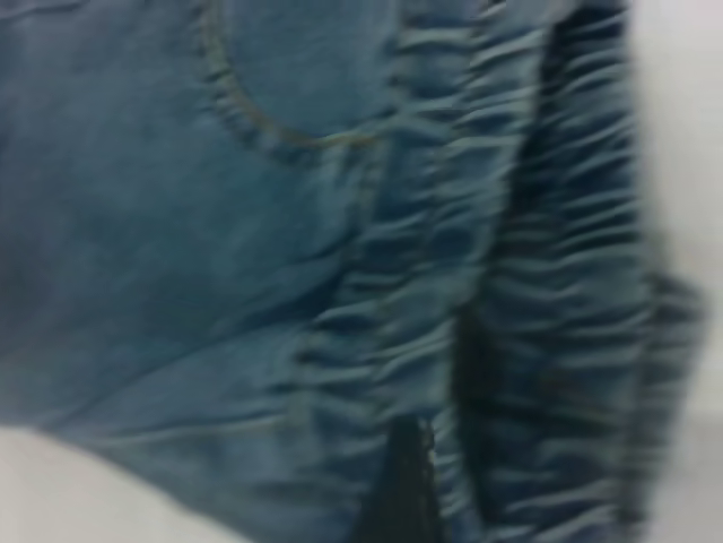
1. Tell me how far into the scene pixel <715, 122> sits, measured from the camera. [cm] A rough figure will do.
16 centimeters
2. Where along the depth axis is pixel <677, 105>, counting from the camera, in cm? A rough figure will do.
17 centimeters
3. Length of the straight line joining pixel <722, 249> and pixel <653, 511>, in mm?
64 millimeters
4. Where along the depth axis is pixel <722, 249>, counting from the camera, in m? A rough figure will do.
0.16 meters
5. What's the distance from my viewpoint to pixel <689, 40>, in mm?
166 millimeters
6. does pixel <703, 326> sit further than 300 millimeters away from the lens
no
